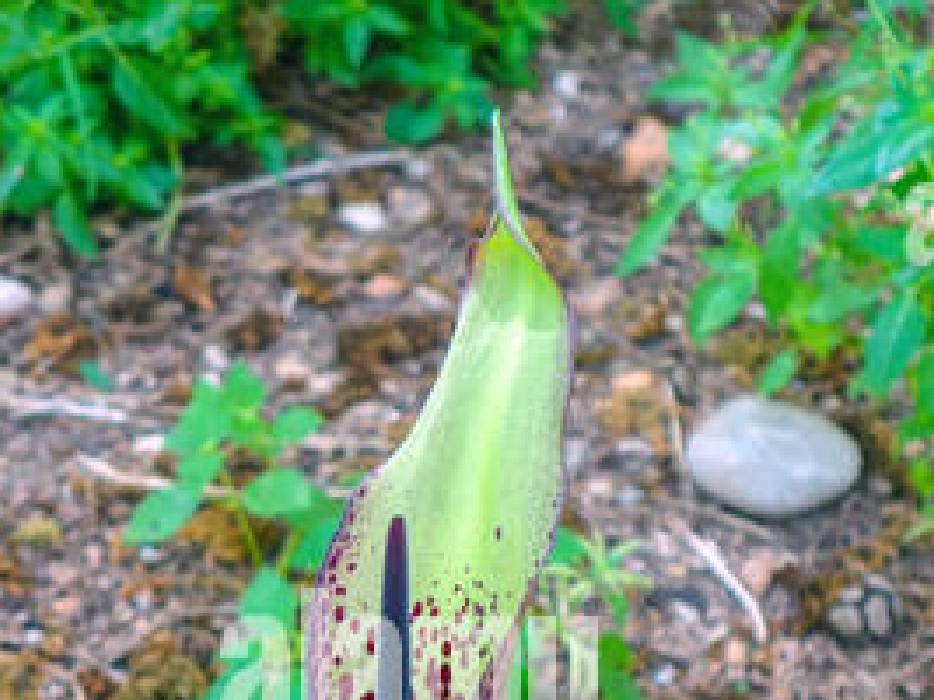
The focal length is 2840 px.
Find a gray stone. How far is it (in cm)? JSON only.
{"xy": [771, 456], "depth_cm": 109.5}
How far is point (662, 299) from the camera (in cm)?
119.7
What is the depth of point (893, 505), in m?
1.090
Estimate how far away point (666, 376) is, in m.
1.155
